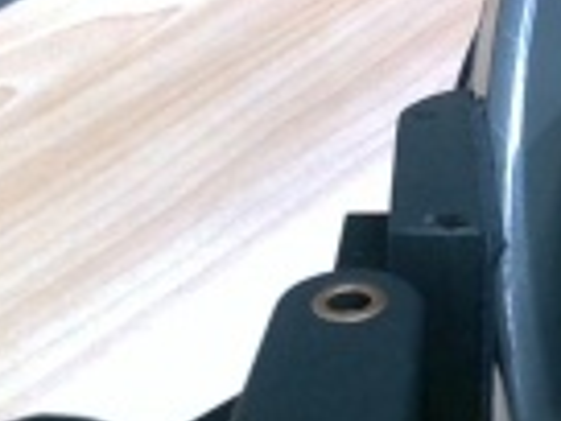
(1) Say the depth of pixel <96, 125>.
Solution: The depth is 43.6 centimetres.
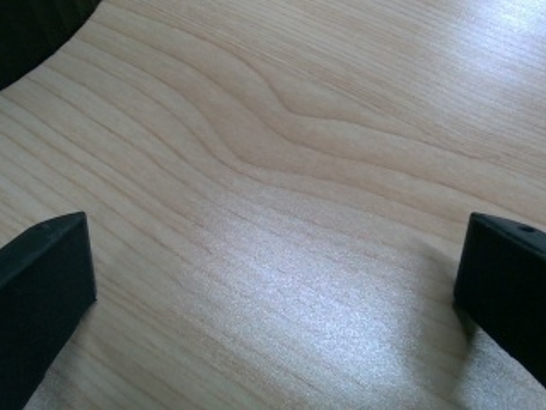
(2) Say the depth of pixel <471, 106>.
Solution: The depth is 13.0 centimetres.
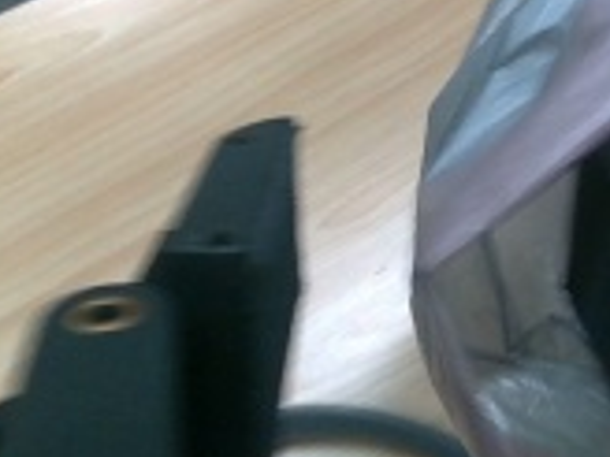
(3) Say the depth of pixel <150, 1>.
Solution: The depth is 47.8 centimetres.
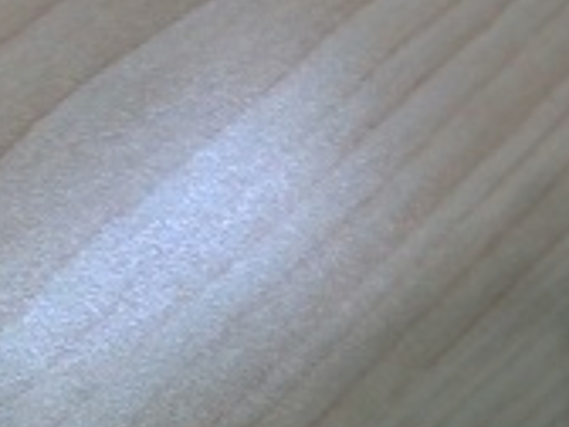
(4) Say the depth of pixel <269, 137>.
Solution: The depth is 10.8 centimetres.
